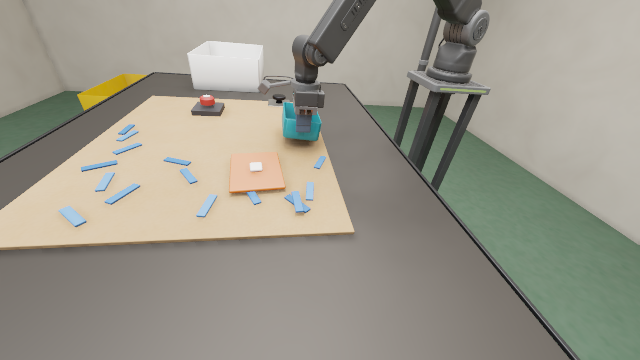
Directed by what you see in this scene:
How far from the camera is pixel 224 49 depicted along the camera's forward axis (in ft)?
4.298

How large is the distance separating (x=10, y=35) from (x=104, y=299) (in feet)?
11.644

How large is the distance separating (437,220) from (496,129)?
2.731 m

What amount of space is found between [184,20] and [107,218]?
3044 millimetres

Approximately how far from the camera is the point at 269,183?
526 mm

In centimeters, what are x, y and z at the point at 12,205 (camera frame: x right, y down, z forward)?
(-53.1, 4.4, 42.7)

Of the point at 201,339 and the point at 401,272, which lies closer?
the point at 201,339

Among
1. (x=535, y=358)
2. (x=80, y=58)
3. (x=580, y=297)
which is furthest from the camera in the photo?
(x=80, y=58)

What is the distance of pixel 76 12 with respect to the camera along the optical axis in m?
2.487

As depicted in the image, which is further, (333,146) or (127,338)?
(333,146)

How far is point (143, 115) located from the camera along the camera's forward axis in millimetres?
777

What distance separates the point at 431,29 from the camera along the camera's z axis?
2.952 feet

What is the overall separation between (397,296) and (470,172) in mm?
2179

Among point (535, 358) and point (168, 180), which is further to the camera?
point (168, 180)

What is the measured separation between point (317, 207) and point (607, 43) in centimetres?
257.9

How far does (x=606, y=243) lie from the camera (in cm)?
157.5

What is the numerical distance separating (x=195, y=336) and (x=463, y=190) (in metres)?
2.062

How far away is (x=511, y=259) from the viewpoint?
4.567 ft

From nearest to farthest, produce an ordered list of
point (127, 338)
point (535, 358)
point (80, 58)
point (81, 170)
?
point (127, 338), point (535, 358), point (81, 170), point (80, 58)

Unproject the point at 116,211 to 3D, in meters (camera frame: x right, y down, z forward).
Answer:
(-0.360, 0.056, 0.438)

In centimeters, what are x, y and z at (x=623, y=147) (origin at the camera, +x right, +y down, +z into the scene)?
(203.6, -21.8, 166.0)

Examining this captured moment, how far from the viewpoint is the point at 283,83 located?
23.33 inches

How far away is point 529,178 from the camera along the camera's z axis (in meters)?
2.177
